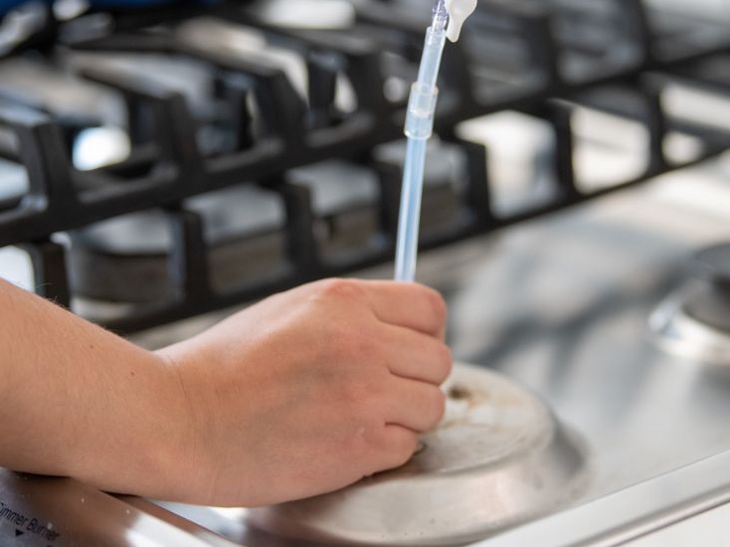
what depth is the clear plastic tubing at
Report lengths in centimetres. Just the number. 62
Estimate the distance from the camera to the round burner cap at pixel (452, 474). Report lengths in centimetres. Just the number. 62
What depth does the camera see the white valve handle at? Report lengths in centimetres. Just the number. 60
